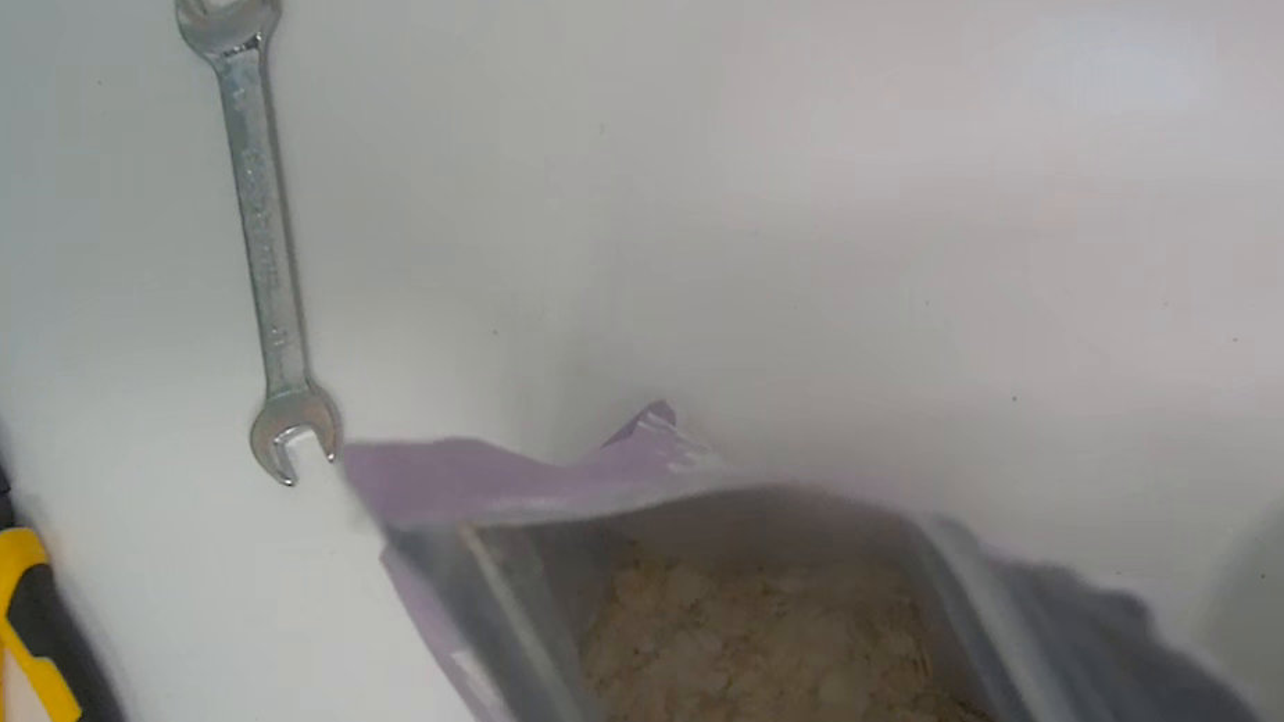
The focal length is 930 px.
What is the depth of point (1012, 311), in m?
0.282
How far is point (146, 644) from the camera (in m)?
0.286
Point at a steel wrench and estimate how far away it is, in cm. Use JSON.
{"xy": [228, 32], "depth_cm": 28.2}
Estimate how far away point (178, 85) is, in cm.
28.7
